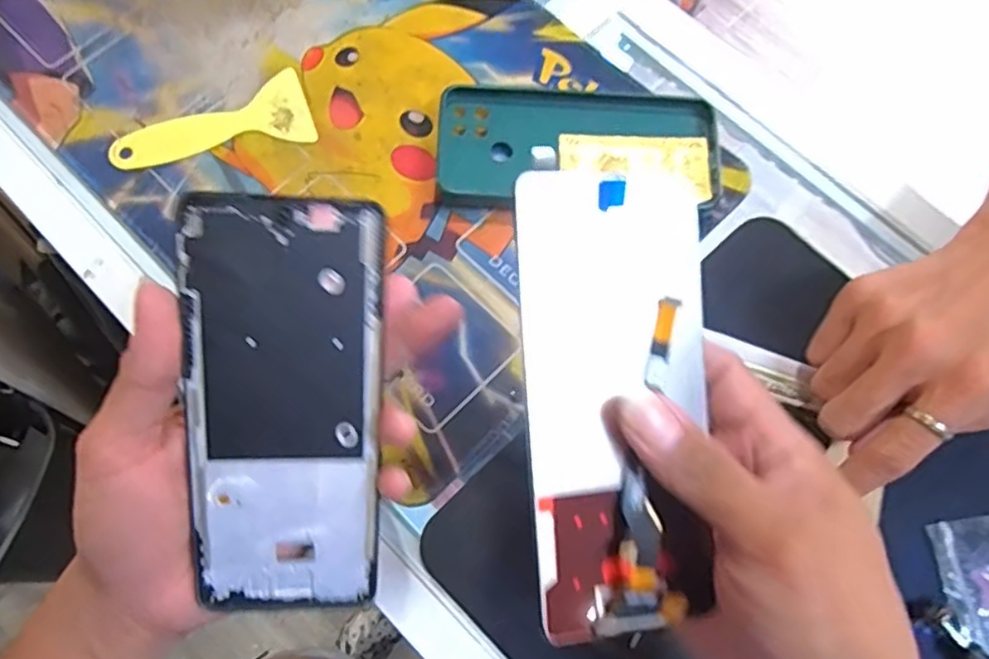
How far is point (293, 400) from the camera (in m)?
0.26
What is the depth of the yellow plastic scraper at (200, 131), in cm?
41.4
